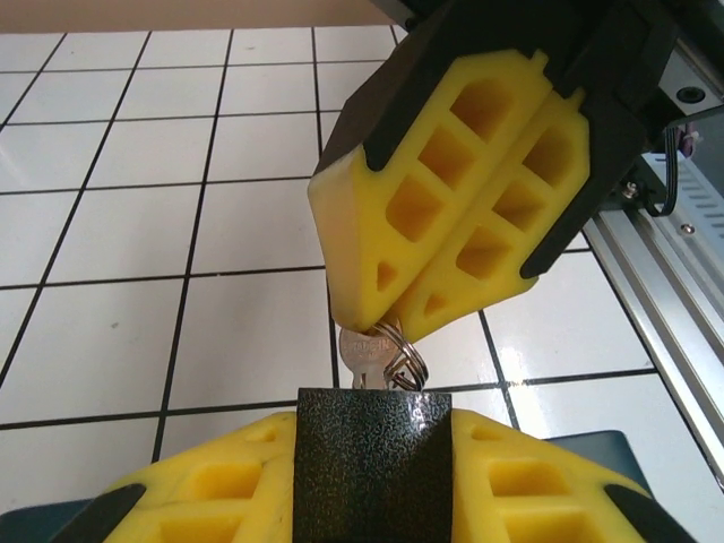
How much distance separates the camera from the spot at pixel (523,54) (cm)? That's 8.6 centimetres.
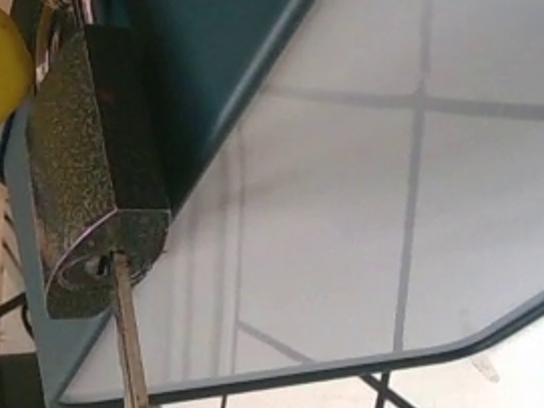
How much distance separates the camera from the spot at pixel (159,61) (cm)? That's 9.9 centimetres.
